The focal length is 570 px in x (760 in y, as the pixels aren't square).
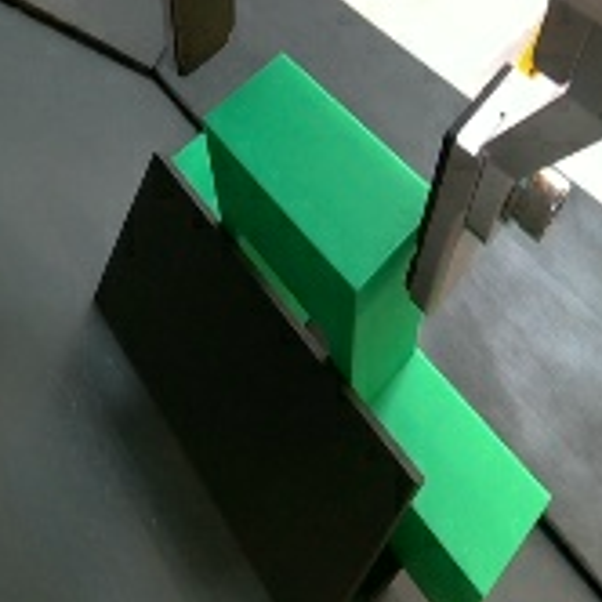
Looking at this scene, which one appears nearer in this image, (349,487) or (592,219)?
(349,487)

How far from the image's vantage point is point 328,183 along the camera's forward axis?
5.70 inches

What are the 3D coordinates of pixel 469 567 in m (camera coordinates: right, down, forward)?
(0.045, 0.054, 0.159)

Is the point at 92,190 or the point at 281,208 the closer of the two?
the point at 281,208

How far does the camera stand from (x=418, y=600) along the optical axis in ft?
0.691

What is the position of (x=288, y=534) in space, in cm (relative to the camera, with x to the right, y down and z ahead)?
(-0.4, 4.9, 16.1)

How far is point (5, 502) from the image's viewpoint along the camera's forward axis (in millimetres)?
127

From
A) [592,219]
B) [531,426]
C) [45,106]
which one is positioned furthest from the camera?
[592,219]

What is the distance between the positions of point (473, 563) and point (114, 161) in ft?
0.805

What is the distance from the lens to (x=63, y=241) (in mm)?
220

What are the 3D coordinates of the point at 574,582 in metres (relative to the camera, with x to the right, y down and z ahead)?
(0.148, 0.114, 0.322)

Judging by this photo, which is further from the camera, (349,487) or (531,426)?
(531,426)

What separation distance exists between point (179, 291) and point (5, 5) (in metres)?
0.316

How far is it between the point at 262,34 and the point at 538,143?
1.601 feet

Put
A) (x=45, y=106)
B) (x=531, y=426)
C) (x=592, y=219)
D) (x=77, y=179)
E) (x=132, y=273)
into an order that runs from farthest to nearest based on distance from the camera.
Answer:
(x=592, y=219) > (x=531, y=426) > (x=45, y=106) > (x=77, y=179) > (x=132, y=273)

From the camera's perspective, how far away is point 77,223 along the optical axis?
0.238 m

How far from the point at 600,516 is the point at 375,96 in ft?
0.992

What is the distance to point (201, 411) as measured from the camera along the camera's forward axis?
179 millimetres

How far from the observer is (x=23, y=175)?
0.775 ft

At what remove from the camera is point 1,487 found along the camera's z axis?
128mm

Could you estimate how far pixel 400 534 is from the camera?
0.613 feet

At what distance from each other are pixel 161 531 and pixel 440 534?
0.252 feet
